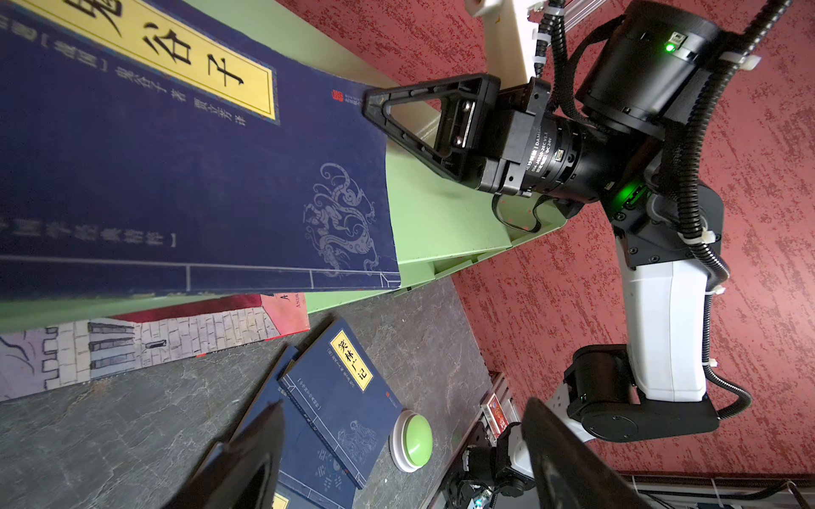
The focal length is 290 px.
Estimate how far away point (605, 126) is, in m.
0.213
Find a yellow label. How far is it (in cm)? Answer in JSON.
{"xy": [341, 345], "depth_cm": 45.0}
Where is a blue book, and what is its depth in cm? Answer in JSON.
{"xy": [335, 386], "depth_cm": 41.9}
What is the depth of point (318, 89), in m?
0.180
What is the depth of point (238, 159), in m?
0.132
